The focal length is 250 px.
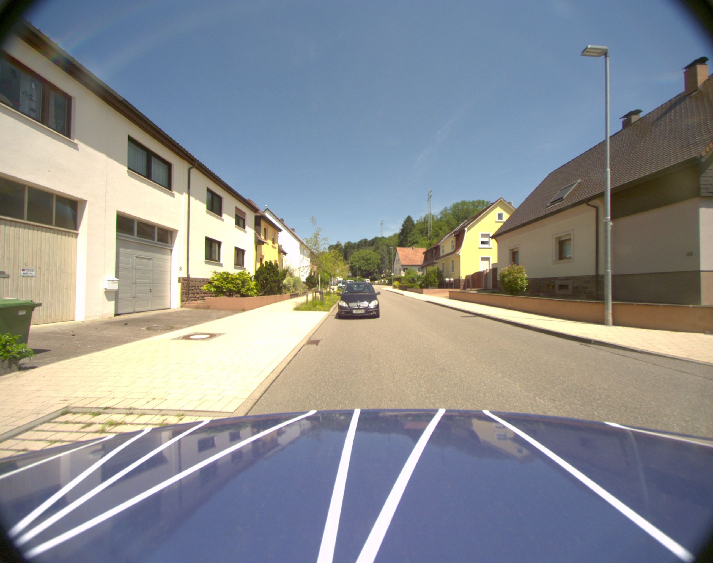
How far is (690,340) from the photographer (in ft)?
19.6

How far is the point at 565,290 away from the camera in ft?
44.4

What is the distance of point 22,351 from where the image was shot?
176 inches

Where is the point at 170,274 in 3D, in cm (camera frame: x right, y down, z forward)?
(-854, -44, 1142)

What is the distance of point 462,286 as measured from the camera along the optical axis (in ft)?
90.1

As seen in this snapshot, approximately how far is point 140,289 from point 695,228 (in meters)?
19.9

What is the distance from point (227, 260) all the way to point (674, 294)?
2077 centimetres

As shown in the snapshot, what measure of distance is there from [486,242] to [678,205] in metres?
22.4

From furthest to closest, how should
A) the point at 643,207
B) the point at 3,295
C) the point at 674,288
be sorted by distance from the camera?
the point at 643,207 > the point at 674,288 > the point at 3,295

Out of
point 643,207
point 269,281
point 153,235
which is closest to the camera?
point 643,207

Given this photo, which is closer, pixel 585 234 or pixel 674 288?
pixel 674 288

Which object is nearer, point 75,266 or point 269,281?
point 75,266

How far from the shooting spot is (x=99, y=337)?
6.51 metres

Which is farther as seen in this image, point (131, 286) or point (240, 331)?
point (131, 286)

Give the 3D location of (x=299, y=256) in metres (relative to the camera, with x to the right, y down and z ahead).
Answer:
(-8.39, -4.07, 35.98)

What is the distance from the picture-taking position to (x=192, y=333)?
770 cm

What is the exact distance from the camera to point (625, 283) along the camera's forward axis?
10471 millimetres

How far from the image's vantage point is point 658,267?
9280 millimetres

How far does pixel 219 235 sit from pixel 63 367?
38.2 ft

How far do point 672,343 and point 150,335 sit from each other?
13.4 metres

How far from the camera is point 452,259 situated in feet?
99.1

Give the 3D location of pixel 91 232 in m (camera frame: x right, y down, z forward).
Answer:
(-8.28, -1.61, 7.78)

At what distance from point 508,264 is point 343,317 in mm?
14299
